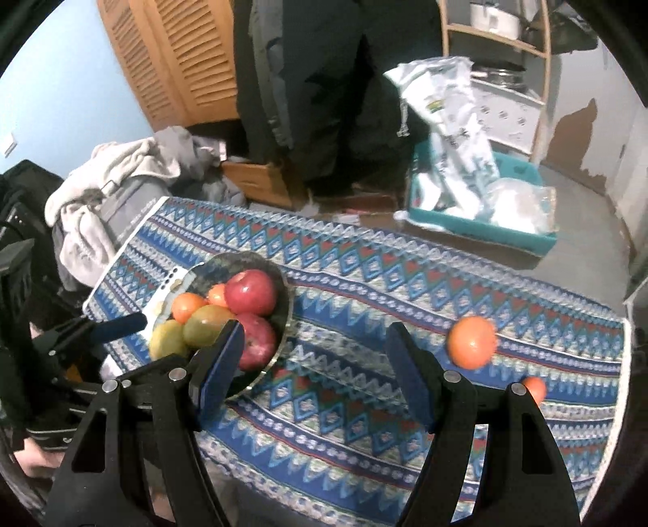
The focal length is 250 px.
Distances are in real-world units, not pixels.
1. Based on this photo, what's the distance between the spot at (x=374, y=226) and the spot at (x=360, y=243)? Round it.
35 centimetres
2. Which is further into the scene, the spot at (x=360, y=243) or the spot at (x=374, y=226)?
the spot at (x=374, y=226)
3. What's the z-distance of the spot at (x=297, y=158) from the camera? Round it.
57 centimetres
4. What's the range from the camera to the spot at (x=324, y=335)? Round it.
31 centimetres
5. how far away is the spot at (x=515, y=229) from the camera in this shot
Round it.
36 centimetres
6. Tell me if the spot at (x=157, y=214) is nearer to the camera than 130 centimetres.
yes
